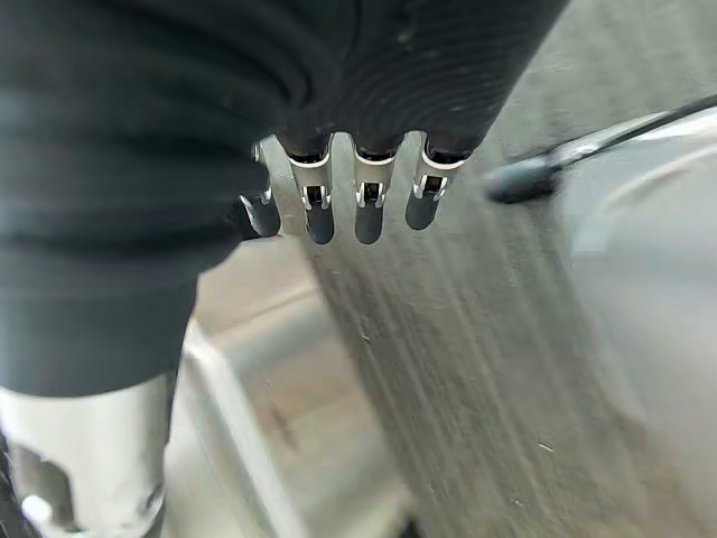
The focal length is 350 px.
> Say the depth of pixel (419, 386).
Pixel (419, 386) sits about 76 centimetres away.
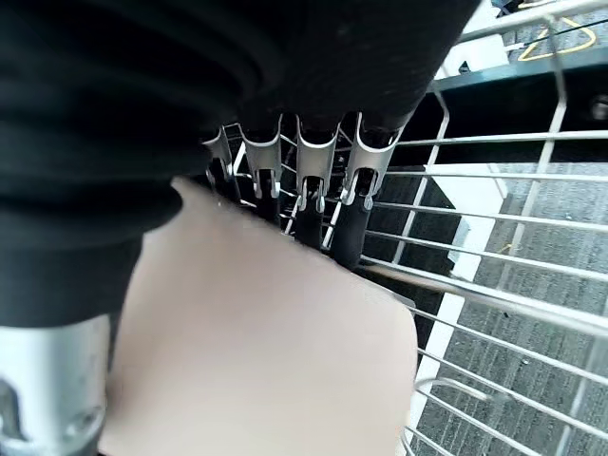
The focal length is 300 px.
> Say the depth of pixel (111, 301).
Pixel (111, 301) sits about 6 centimetres away.
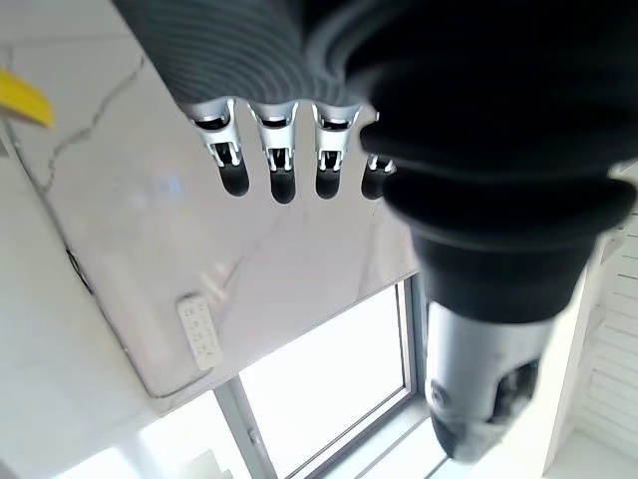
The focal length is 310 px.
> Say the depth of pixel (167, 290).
Pixel (167, 290) sits about 70 centimetres away.
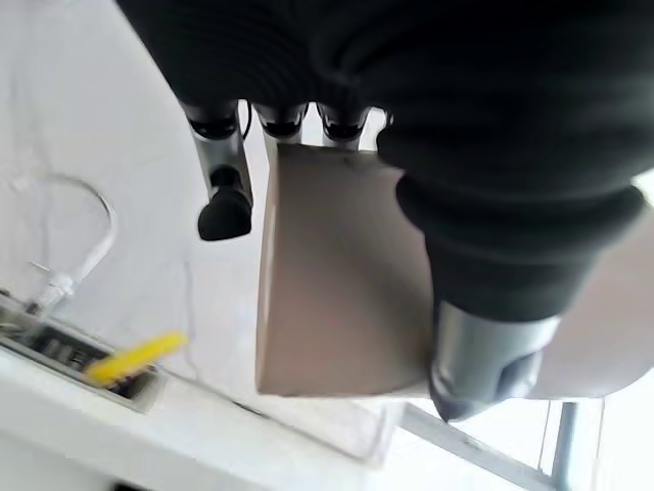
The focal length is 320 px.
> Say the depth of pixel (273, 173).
Pixel (273, 173) sits about 10 centimetres away.
